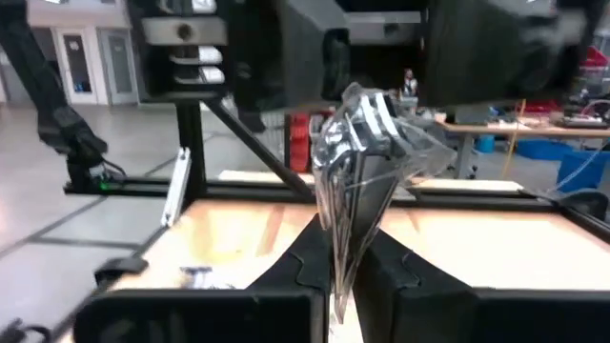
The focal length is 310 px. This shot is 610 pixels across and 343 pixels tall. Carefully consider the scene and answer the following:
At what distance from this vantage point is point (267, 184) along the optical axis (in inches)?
26.52

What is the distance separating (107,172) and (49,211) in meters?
2.400

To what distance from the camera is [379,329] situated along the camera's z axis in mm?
69

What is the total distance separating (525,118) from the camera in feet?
7.296

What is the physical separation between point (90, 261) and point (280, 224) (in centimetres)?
183.2

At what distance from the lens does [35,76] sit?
0.531 metres

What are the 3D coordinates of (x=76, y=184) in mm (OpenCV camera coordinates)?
(-479, 24, 635)

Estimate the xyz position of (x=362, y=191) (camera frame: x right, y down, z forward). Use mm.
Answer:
(13, 4, 71)

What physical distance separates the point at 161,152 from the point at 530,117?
11.850ft

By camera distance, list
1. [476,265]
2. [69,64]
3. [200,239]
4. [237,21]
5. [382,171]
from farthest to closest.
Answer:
[69,64]
[200,239]
[476,265]
[237,21]
[382,171]

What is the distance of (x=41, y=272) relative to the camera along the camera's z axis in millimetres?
1710

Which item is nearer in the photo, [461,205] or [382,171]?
[382,171]

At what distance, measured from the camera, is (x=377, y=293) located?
6.9 centimetres

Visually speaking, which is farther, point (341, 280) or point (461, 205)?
point (461, 205)

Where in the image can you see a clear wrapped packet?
(362, 163)

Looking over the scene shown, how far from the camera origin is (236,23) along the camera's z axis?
10.7 cm

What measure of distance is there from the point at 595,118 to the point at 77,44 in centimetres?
596.3

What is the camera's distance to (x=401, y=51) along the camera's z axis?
12.3 centimetres
